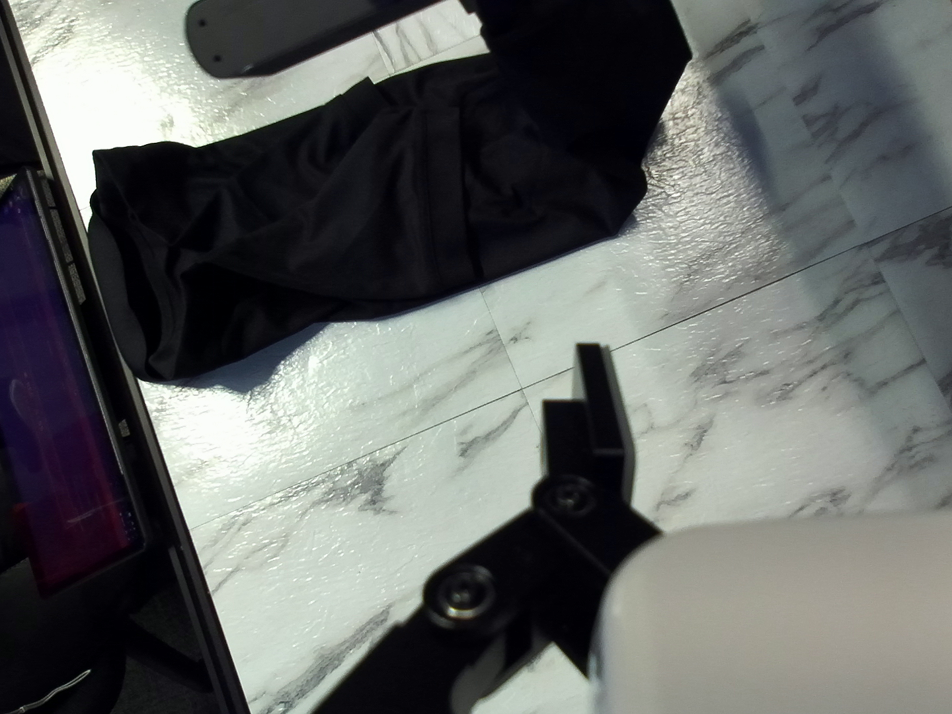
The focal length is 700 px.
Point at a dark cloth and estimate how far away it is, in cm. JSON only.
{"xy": [337, 217], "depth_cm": 57.7}
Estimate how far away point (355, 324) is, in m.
0.597
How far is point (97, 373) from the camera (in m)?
0.607
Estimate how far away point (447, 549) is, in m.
0.570
